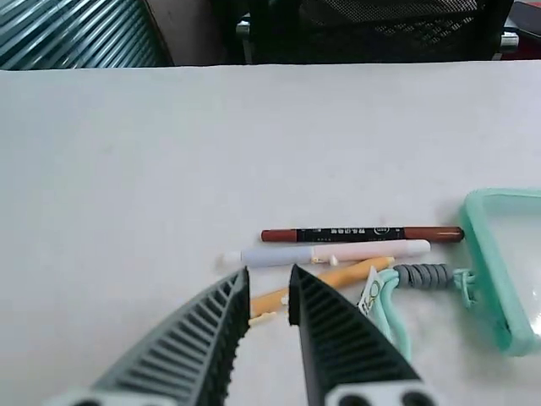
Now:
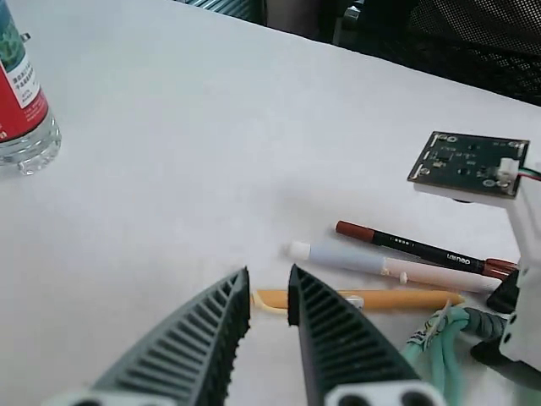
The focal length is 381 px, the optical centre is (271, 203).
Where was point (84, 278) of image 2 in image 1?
[38, 365]
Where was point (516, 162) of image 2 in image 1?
moved
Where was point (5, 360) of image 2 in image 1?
out of view
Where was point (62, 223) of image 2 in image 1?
[4, 320]
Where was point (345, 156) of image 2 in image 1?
[262, 166]
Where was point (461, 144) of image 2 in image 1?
moved
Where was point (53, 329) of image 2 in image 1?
out of view
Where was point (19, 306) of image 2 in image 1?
out of view
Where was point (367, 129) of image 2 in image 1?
[276, 135]
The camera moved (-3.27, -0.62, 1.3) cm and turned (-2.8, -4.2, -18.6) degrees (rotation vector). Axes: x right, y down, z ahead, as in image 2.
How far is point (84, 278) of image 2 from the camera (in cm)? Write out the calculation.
Match in image 1: (38, 365)
Lens distortion: small
With the camera's turn undone = (38, 365) rotated by (2.8, 4.2, 18.6) degrees = (44, 264)
Parallax in x = 44 - 84 = -40 px
Pixels from centre = 44 - 271 = -227 px
Depth = (focal length × move right - pixels from centre × move ahead) / parallax = (381 × (-3.27) - (-227) × 1.3) / (-40) = (-1245.87 - (-295.1)) / (-40) = -950.77 / (-40) = 23.8 cm
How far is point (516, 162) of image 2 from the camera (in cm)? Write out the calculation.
Match in image 1: it moved, so can't triangulate
Depth ≈ 16.5 cm
